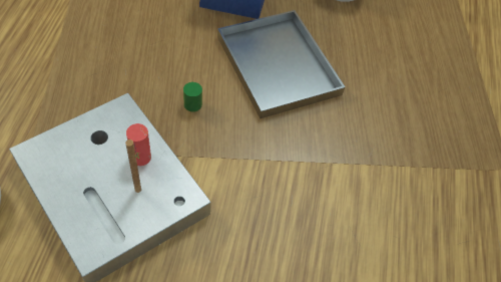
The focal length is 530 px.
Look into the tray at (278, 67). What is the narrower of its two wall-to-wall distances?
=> Roughly 3 inches.
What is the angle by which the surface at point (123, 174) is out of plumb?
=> Roughly 90 deg.
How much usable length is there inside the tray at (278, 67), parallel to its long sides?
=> Roughly 4 inches.
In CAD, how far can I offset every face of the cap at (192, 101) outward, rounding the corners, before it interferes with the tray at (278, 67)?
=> Roughly 2 inches.
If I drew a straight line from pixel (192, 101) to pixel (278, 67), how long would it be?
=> Roughly 4 inches.
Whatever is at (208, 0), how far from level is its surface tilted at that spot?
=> Roughly 90 deg.
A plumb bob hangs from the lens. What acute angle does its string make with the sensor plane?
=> Roughly 54 deg.
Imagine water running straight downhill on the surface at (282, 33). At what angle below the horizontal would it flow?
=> Roughly 0 deg.
